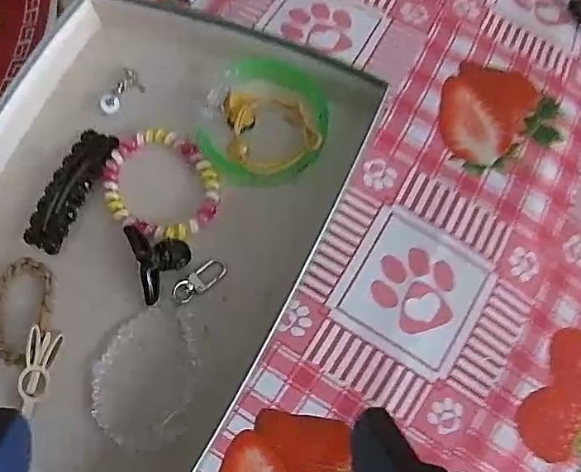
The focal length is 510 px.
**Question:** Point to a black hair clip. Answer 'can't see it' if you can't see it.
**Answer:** column 67, row 192

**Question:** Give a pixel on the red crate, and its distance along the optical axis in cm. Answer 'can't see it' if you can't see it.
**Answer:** can't see it

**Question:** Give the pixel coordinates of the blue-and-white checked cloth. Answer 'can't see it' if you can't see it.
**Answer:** can't see it

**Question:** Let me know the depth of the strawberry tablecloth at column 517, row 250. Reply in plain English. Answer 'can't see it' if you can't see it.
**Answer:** 27.0 centimetres, roughly.

